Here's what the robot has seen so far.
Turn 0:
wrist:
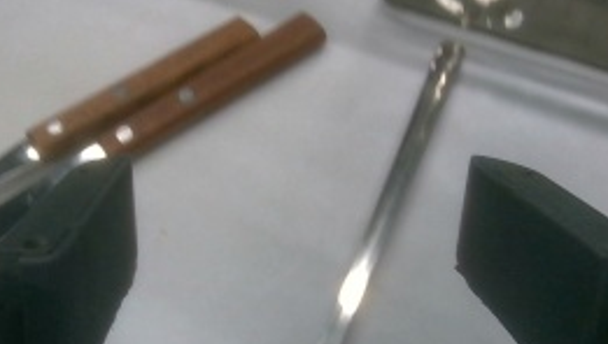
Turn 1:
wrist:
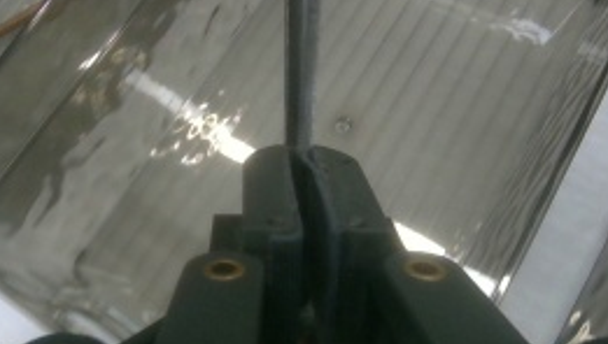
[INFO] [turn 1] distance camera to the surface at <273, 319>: 7.8 centimetres
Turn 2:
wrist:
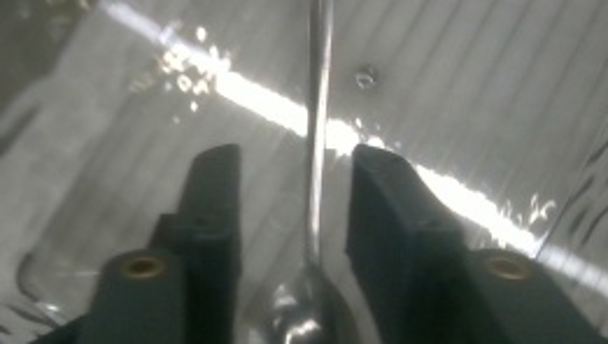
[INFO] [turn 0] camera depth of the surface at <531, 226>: 8.3 centimetres
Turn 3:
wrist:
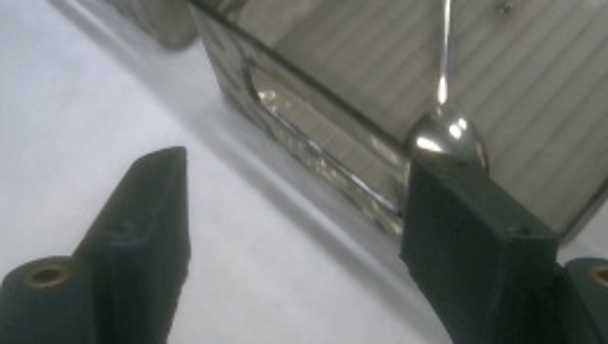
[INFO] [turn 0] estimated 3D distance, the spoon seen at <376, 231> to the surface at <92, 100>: 11.5 centimetres
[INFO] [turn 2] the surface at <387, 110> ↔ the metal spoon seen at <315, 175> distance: 3.4 centimetres
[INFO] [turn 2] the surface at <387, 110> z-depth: 17.8 centimetres
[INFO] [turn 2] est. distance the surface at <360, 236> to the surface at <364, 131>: 7.9 centimetres
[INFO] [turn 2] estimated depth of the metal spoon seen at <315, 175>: 17.5 centimetres
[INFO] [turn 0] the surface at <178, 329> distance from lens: 15.5 centimetres
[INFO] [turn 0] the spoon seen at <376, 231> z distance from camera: 16.9 centimetres
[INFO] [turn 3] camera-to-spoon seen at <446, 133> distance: 23.5 centimetres
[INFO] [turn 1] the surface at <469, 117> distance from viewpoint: 24.0 centimetres
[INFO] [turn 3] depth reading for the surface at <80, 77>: 26.1 centimetres
